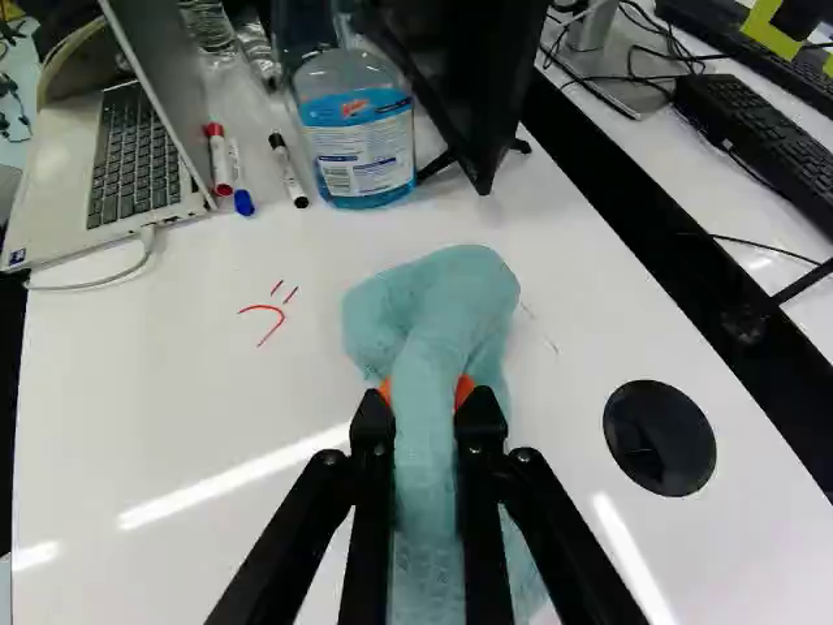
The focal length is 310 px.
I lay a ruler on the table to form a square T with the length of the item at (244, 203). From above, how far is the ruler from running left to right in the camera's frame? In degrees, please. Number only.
18

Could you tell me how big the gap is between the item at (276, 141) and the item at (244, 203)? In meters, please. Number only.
0.037

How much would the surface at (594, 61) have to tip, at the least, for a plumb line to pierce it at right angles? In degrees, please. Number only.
2

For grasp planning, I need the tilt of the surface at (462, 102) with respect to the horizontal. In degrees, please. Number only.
87

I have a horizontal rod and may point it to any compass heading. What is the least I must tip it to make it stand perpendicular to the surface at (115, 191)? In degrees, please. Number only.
89

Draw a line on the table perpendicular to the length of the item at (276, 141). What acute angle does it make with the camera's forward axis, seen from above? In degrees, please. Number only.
67

